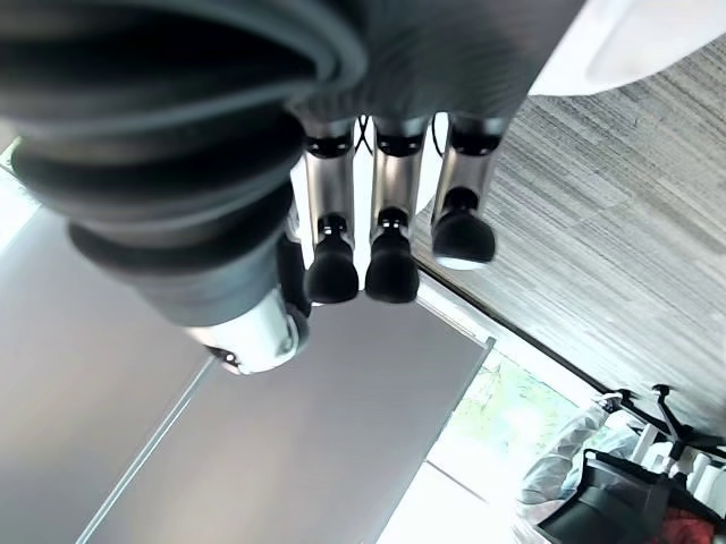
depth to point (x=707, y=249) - 83 centimeters.
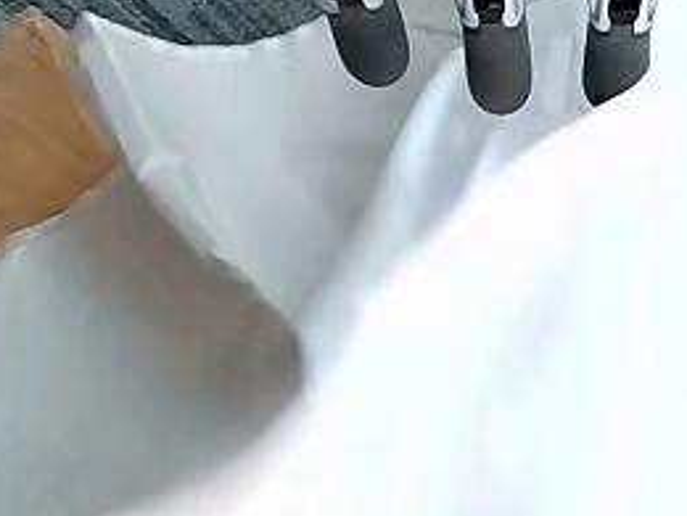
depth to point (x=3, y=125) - 55 centimeters.
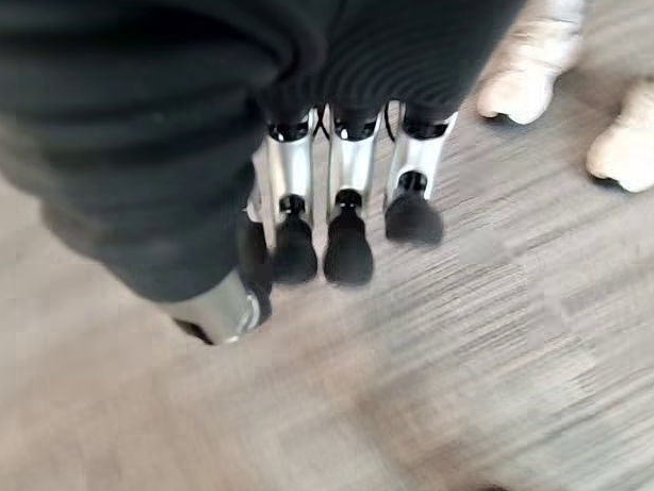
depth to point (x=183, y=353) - 60 centimeters.
